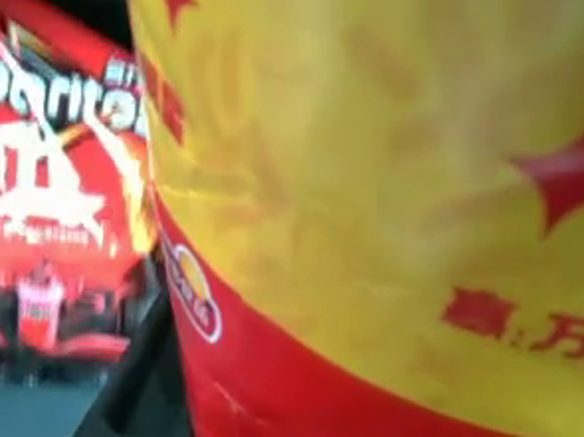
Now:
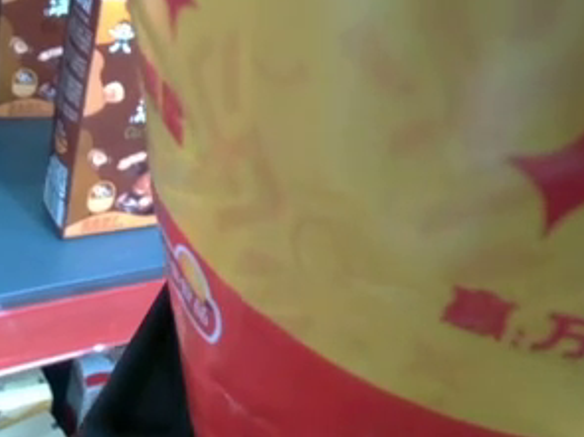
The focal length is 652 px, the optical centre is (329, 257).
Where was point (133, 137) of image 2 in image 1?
hidden
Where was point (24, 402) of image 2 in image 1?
out of view
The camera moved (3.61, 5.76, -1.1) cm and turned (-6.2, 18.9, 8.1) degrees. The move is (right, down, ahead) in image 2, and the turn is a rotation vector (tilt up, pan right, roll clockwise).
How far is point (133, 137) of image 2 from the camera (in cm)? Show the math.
In image 1: hidden, so can't triangulate
Depth by eye ~ 40.4 cm
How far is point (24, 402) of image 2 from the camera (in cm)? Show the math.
In image 1: out of view, so can't triangulate
Depth by eye ~ 61.1 cm
